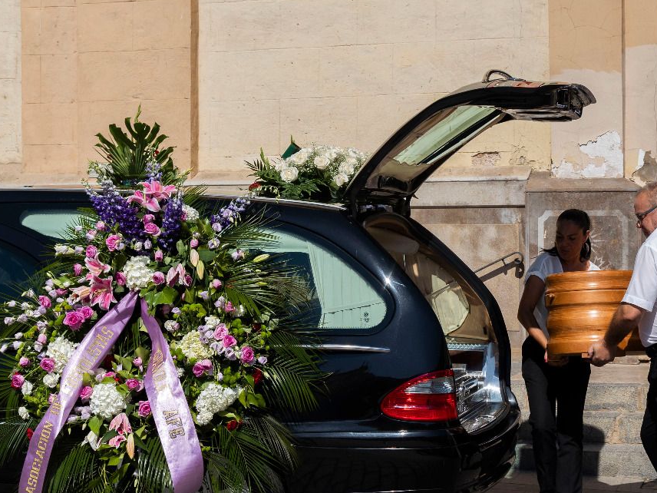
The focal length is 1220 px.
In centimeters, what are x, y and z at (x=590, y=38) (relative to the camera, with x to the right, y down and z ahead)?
(223, -178, 1023)

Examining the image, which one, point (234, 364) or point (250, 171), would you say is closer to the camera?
point (234, 364)

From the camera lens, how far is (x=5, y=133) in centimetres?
1205

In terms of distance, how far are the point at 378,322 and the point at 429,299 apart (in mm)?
775

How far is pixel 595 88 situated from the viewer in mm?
10217

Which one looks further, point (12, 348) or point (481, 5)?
point (481, 5)

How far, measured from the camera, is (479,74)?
10.7 metres

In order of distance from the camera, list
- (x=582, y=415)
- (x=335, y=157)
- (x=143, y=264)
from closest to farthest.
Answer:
(x=143, y=264)
(x=582, y=415)
(x=335, y=157)

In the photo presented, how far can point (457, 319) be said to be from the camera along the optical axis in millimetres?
6354

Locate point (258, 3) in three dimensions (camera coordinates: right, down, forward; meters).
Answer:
(-0.65, -2.25, 11.32)

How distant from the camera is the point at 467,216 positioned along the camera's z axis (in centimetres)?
1048

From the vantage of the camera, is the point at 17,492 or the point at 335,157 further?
the point at 335,157

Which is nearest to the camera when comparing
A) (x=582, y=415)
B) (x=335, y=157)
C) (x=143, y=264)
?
(x=143, y=264)

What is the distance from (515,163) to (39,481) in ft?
20.6

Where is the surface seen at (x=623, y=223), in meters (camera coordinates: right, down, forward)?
(2.44, -0.19, 9.94)

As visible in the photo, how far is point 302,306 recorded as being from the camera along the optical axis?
5477mm

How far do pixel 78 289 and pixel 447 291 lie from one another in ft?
6.42

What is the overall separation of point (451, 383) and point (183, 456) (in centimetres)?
119

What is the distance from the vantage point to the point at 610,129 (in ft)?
33.5

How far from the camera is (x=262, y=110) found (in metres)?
11.3

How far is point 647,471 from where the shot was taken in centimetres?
754

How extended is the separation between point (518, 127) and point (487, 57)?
0.68 meters

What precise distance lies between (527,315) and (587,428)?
6.23 feet
